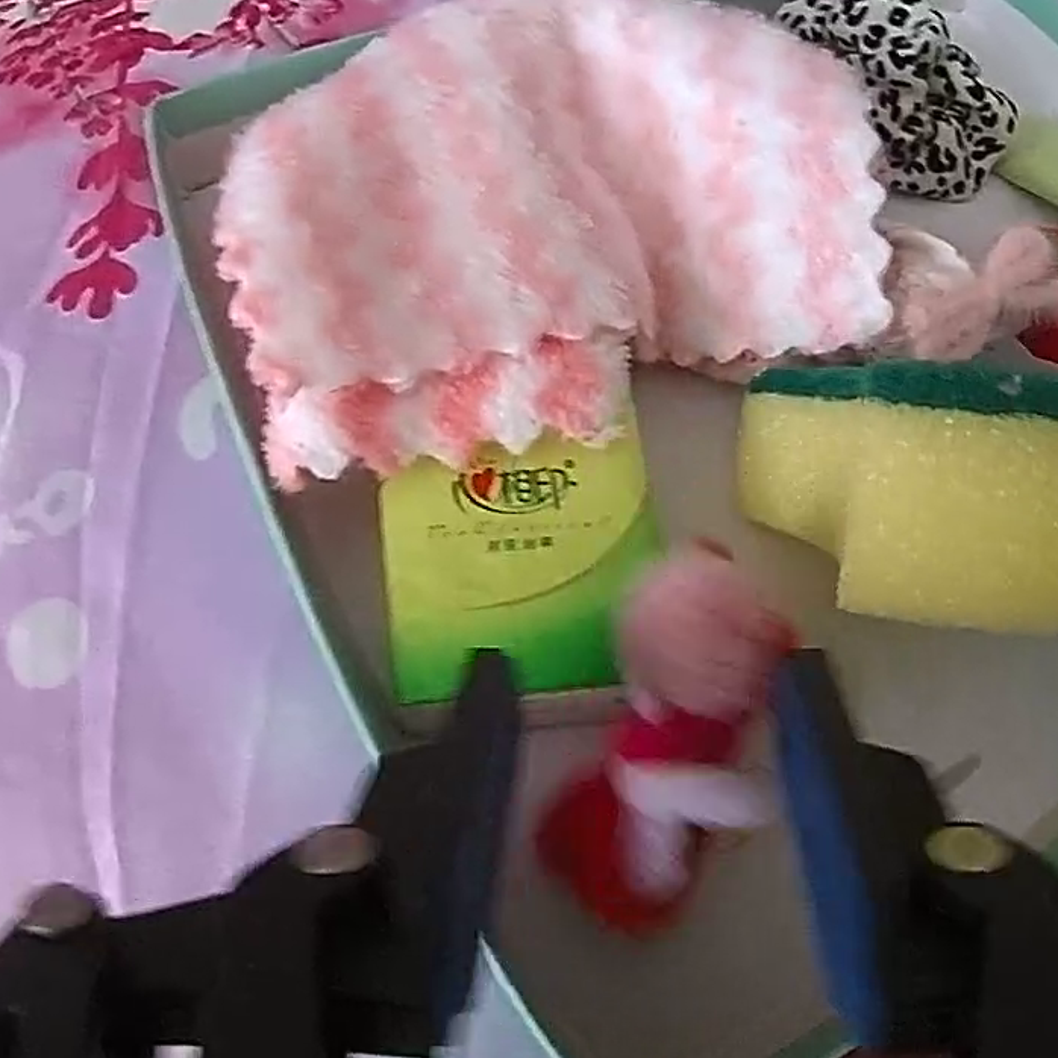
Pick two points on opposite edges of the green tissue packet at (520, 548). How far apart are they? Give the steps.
Actual size ~ 4.5 cm
Edge pixels: (382, 562), (658, 535)
Apparent size = sqrt((658 - 382)**2 + (562 - 535)**2) = 277 px
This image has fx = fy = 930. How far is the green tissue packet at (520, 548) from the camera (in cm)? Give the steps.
Distance from the camera = focal length * actual size / apparent size = 930 * 4.5 / 277 = 15.1 cm
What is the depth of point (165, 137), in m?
0.19
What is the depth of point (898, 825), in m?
0.08
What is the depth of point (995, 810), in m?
0.16
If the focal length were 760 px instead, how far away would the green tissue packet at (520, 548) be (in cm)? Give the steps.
Distance from the camera = focal length * actual size / apparent size = 760 * 4.5 / 277 = 12.3 cm
